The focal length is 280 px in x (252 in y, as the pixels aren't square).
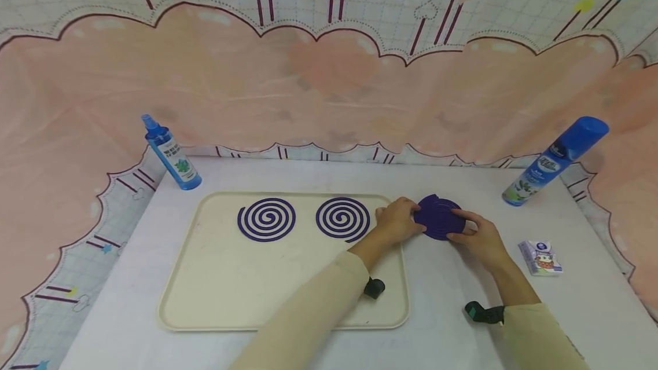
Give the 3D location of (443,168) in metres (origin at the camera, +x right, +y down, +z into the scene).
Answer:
(0.309, -0.050, 0.726)

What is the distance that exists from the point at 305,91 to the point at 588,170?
68.0 cm

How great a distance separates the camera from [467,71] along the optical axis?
18.30 inches

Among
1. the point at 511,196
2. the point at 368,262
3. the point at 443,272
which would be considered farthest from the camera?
the point at 511,196

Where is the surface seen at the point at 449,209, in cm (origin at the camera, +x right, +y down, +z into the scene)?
(26.8, 5.9, 60.0)

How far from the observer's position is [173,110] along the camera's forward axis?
559mm

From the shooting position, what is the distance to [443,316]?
1.563ft

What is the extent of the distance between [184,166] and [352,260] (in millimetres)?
414

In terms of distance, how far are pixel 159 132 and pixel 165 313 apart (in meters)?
0.345

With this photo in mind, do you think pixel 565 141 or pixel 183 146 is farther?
pixel 183 146

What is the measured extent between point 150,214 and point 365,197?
45.7 centimetres

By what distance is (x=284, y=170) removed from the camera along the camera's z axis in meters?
0.700

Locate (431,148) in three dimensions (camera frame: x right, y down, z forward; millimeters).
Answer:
(247, -97, 655)

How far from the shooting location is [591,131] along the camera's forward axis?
44.9 cm

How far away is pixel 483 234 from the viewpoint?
1.654 feet

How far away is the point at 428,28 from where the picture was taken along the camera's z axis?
0.400 m

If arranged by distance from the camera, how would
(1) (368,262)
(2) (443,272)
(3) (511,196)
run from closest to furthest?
(1) (368,262), (2) (443,272), (3) (511,196)

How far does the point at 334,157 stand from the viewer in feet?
2.316

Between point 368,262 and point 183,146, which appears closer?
point 368,262

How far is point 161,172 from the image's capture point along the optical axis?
0.666 metres

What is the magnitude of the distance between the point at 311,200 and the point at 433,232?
279mm

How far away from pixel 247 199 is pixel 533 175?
618 mm

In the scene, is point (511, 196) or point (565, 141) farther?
point (511, 196)
